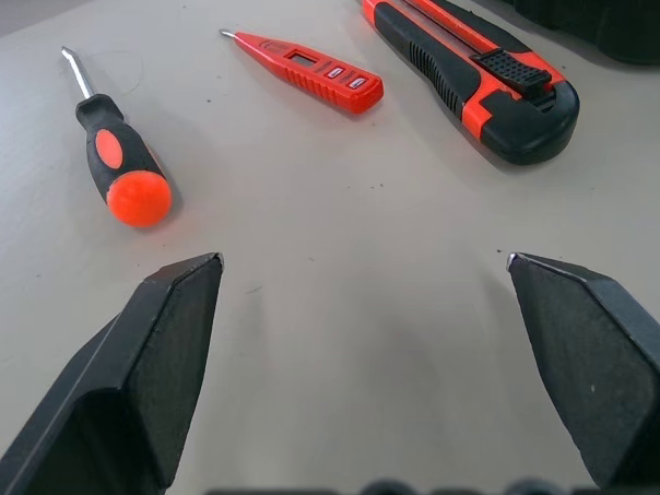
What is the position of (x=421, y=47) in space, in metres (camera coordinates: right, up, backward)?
(0.038, 0.083, -0.178)

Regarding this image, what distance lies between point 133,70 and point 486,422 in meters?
0.21

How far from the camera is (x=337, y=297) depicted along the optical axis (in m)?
0.13

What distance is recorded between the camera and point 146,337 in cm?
6.5

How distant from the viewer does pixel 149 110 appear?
0.19 metres

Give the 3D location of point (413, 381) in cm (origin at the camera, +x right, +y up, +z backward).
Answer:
(2.1, -3.4, -11.0)

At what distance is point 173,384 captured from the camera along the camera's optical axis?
7.2cm

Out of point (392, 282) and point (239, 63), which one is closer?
point (392, 282)

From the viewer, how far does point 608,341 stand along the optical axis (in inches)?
2.69

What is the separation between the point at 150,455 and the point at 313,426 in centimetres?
4.9

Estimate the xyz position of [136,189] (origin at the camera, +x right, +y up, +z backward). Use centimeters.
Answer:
(-6.3, 1.9, -13.9)

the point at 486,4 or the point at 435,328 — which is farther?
the point at 486,4

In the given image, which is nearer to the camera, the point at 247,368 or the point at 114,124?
the point at 247,368

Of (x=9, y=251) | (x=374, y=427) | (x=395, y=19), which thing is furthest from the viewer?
(x=395, y=19)

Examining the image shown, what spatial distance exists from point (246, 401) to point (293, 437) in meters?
0.01

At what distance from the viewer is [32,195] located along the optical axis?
170 mm

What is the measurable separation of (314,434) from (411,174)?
93 mm

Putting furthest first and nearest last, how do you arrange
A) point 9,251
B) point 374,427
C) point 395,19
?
point 395,19 → point 9,251 → point 374,427

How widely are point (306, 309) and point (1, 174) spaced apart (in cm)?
14.9

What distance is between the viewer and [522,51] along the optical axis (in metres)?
0.16

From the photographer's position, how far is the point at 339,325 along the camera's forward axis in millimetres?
122

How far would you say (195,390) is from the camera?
0.275ft

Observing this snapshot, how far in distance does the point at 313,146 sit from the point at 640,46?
13.0 centimetres
